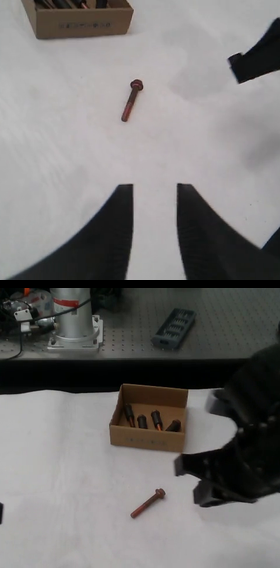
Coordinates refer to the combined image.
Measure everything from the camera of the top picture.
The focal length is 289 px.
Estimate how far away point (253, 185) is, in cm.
41.9
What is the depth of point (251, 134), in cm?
47.1
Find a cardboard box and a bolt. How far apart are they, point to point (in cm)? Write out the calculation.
Cardboard box: pixel (77, 23), depth ≈ 43.5 cm
Bolt: pixel (131, 101), depth ≈ 41.3 cm
Offset across the image ≈ 14.2 cm
Depth offset = 43.5 - 41.3 = 2.2 cm
Total distance = sqrt(offset across the image^2 + depth offset^2) = sqrt(14.2^2 + 2.2^2) = 14.4 cm
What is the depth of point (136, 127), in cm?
40.6
